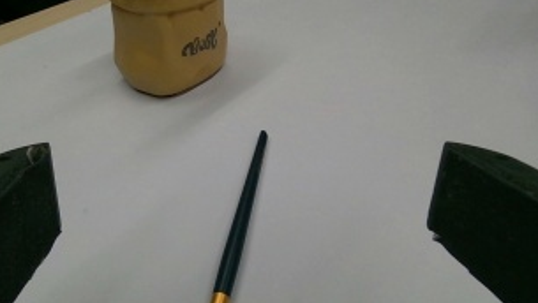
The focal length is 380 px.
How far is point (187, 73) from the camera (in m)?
0.263
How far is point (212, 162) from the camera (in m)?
0.220
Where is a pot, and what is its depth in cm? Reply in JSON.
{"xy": [168, 23], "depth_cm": 23.7}
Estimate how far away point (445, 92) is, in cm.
26.4
